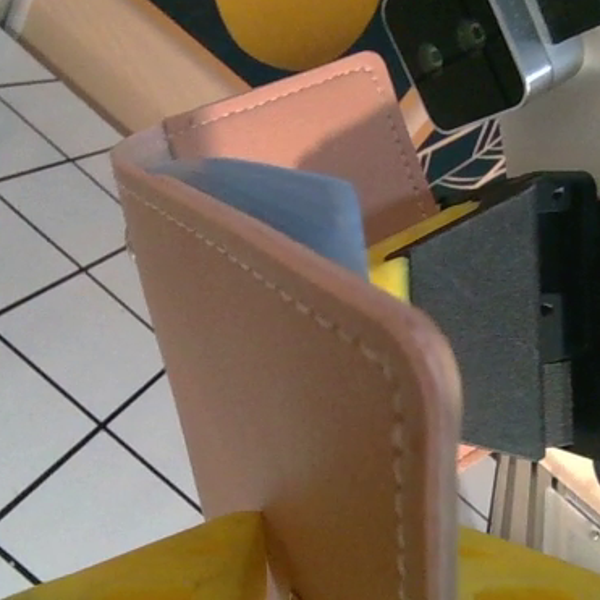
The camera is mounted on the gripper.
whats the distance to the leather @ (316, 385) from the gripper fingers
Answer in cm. about 4.3 centimeters
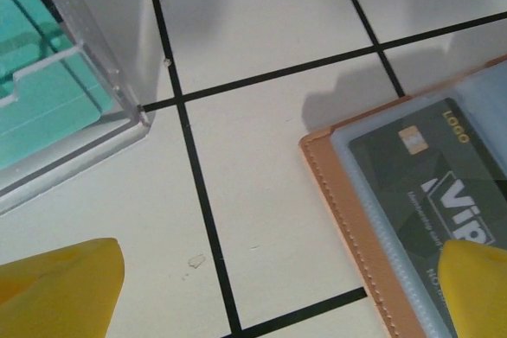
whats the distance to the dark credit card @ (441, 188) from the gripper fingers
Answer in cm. about 7.9 centimeters
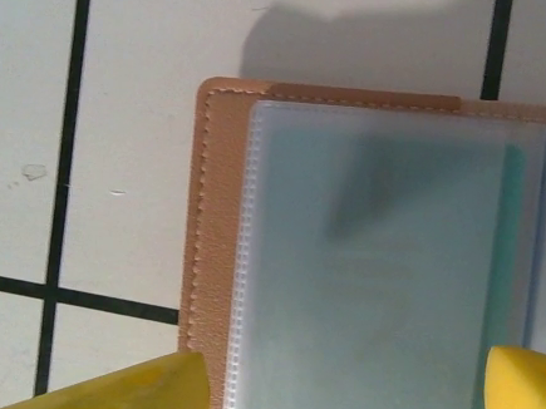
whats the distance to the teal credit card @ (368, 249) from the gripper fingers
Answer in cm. about 2.7 centimeters
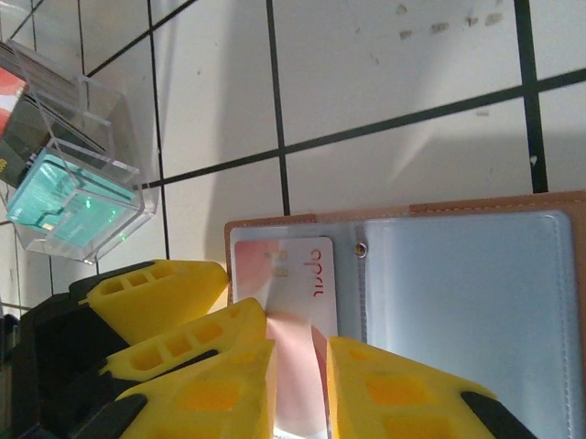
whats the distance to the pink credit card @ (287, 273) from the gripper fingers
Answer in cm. about 6.7 centimeters
